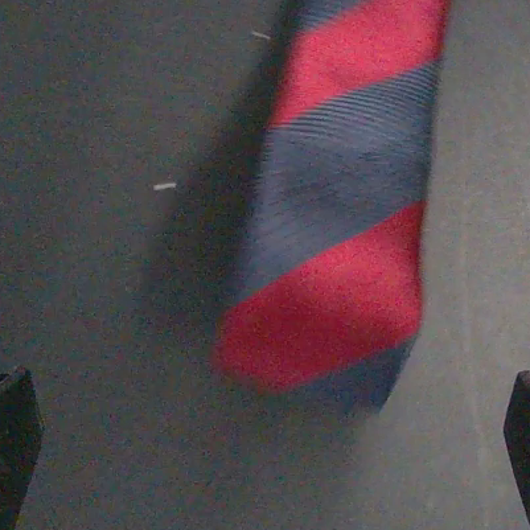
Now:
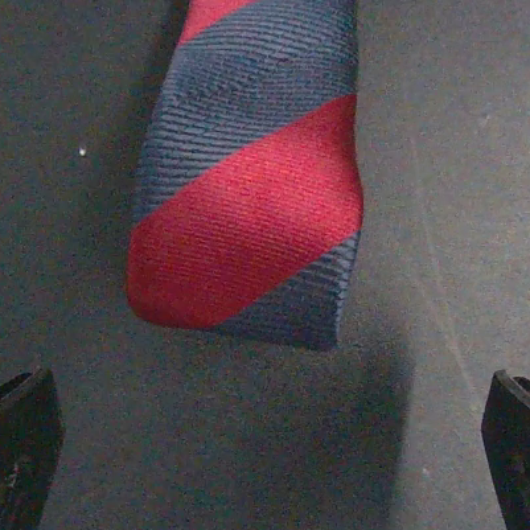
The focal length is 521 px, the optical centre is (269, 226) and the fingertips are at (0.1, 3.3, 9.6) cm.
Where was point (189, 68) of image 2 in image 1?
[285, 158]
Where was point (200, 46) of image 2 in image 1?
[295, 133]
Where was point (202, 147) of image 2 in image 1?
[294, 244]
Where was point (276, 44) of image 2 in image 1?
[364, 141]
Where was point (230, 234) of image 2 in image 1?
[309, 321]
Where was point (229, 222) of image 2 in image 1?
[309, 311]
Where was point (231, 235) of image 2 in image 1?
[310, 322]
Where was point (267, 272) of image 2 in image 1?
[335, 354]
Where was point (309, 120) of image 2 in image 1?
[386, 225]
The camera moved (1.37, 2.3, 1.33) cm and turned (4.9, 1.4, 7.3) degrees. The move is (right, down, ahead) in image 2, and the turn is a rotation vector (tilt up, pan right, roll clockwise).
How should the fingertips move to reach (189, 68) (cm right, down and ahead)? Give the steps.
In image 1: (285, 158)
Lens distortion: small
Corrected for the turn = (285, 158) rotated by (-4.9, -1.4, -7.3) degrees = (266, 202)
Shift in y = 202 - 68 = 134 px
Pixels from centre = 202 - 226 = -24 px
Depth = (focal length * move down - pixels from centre * move ahead) / shift = (521 * 2.3 - (-24) * 1.33) / 134 = (1198.3 - (-31.92)) / 134 = 1230.22 / 134 = 9.2 cm
Right of the camera = (x - centre x) * depth / focal length = (189 - 269) * 9.2 / 521 = -1.4 cm
Down from the camera = (y - centre y) * depth / focal length = (68 - 226) * 9.2 / 521 = -2.8 cm
From the fingertips = (right, down, depth) - fingertips = (-1.4, -2.8, 9.2) - (0.1, 3.3, 9.6) = (-1.5, -6.1, -0.4) cm
Between the fingers? no
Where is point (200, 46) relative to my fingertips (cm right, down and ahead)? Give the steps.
In image 1: (295, 133)
Lens distortion: small
Corrected for the turn = (295, 133) rotated by (-4.9, -1.4, -7.3) degrees = (273, 177)
Shift in y = 177 - 46 = 131 px
Pixels from centre = 177 - 226 = -49 px
Depth = (focal length * move down - pixels from centre * move ahead) / shift = (521 * 2.3 - (-49) * 1.33) / 131 = (1198.3 - (-65.17)) / 131 = 1263.47 / 131 = 9.6 cm
Right of the camera = (x - centre x) * depth / focal length = (200 - 269) * 9.6 / 521 = -1.3 cm
Down from the camera = (y - centre y) * depth / focal length = (46 - 226) * 9.6 / 521 = -3.3 cm
From the fingertips = (right, down, depth) - fingertips = (-1.3, -3.3, 9.6) - (0.1, 3.3, 9.6) = (-1.4, -6.6, 0.0) cm
Between the fingers? no
